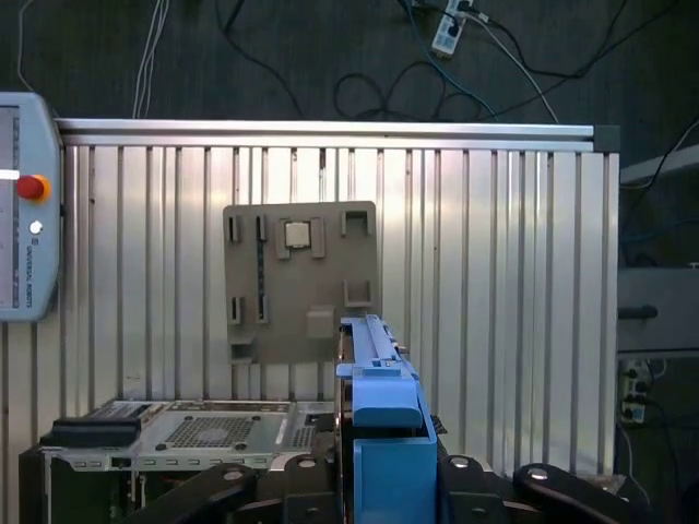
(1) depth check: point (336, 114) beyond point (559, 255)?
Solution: Yes
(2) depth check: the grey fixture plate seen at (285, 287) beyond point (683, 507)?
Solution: No
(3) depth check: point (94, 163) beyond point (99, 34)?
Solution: No
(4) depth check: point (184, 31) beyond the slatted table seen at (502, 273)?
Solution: Yes
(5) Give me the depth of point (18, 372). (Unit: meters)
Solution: ~0.594 metres
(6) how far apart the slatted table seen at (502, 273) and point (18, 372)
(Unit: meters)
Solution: ~0.689 metres
